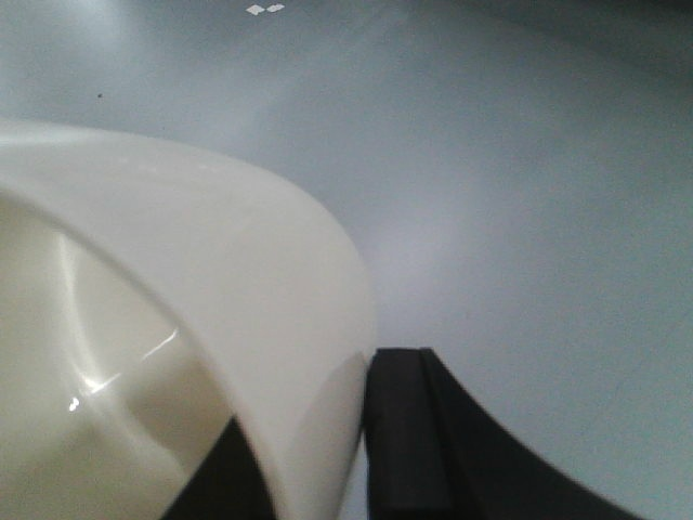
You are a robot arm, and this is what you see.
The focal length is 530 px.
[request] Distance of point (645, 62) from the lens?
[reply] 1.59 metres
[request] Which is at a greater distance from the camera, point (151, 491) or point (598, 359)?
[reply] point (598, 359)
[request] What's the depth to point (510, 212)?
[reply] 1.33 metres
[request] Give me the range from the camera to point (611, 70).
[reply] 1.59 metres
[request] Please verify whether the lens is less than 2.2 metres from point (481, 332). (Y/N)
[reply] Y
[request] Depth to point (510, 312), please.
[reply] 1.16 metres
